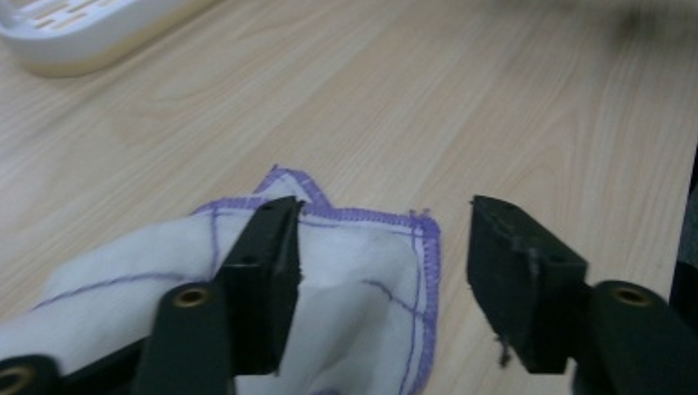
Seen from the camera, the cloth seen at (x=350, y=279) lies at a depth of 137 mm.
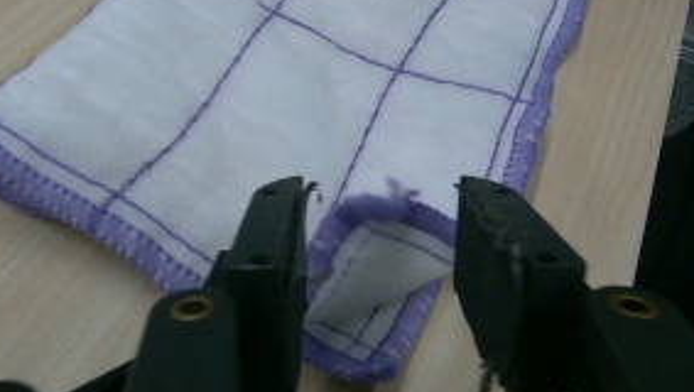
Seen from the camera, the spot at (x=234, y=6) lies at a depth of 176 mm.
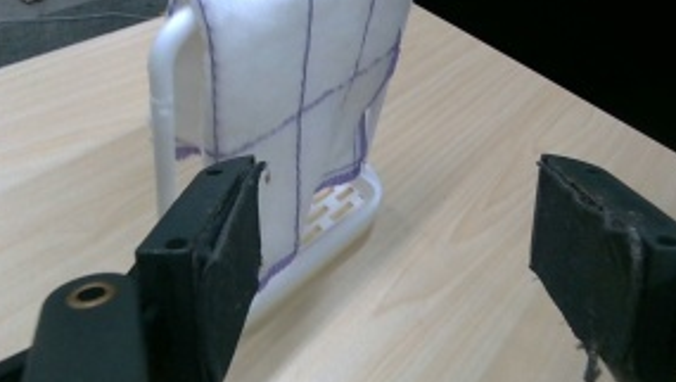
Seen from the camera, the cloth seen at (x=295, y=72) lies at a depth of 196 mm.
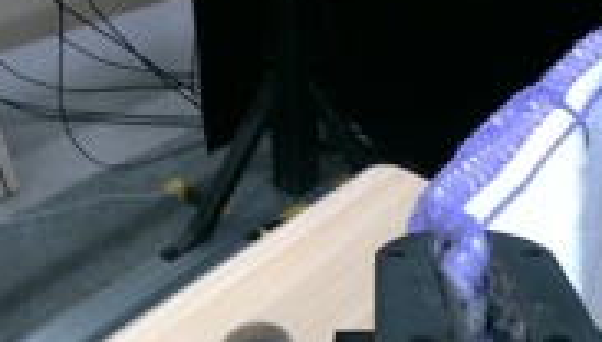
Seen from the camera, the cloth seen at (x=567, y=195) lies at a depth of 116 mm.
